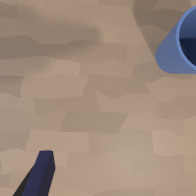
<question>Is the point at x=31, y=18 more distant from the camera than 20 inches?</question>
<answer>no</answer>
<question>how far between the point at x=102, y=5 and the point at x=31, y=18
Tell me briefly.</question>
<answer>I get 3.8 inches.</answer>
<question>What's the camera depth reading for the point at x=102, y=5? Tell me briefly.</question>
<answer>12.5 inches, roughly.</answer>
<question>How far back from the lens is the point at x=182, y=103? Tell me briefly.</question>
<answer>12.7 inches.</answer>
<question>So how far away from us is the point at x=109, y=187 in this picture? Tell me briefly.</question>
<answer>12.7 inches.</answer>
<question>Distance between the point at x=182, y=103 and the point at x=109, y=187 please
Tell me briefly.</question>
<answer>About 5.6 inches, straight-line.</answer>
